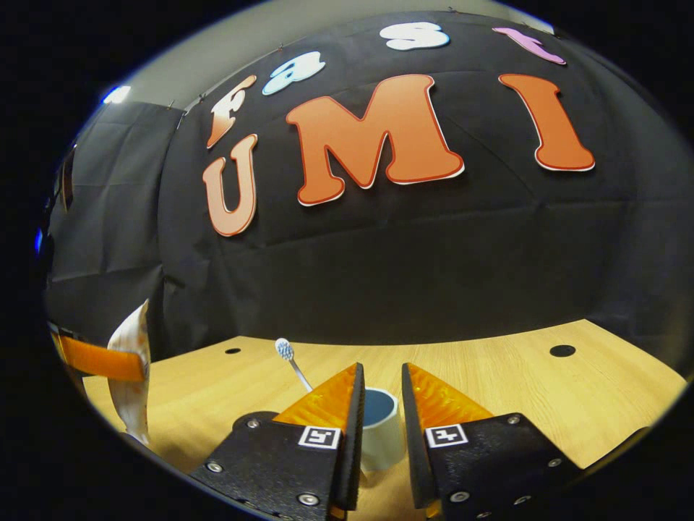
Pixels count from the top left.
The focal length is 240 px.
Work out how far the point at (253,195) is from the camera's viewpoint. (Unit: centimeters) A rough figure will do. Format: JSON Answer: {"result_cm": 58}
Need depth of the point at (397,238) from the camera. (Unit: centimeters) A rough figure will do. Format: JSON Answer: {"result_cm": 45}
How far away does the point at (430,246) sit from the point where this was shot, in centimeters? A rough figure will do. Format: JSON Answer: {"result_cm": 43}
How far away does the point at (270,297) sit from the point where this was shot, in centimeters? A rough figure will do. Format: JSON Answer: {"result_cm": 63}
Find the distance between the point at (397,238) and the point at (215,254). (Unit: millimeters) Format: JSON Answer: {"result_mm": 624}
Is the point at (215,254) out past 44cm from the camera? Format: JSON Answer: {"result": true}
